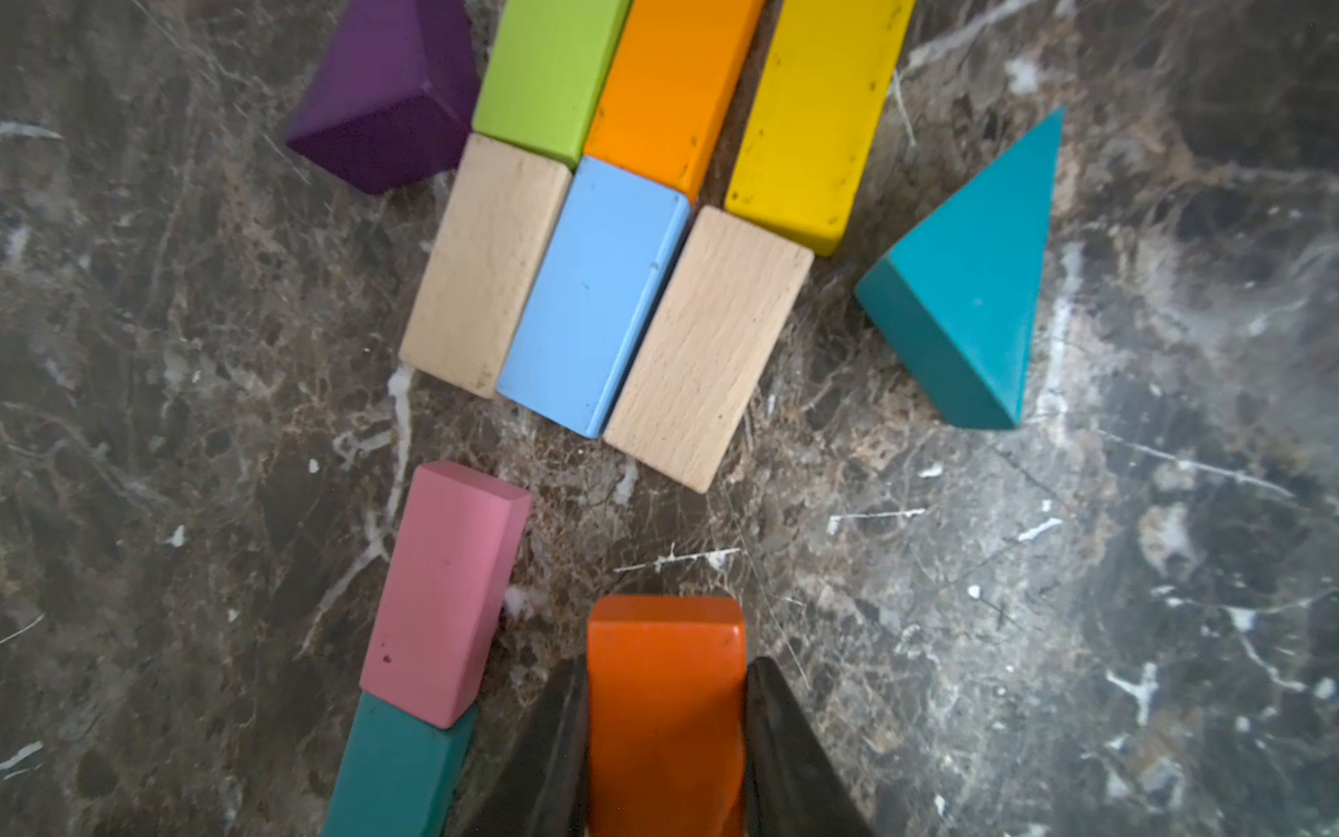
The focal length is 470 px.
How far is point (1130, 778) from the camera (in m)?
0.11
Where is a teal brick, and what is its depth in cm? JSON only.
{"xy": [396, 768], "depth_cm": 12.7}
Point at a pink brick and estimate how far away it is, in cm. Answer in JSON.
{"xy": [445, 593], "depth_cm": 12.4}
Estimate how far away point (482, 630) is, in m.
0.13
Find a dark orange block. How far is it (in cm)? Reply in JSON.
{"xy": [665, 717], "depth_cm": 8.2}
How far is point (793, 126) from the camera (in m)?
0.11
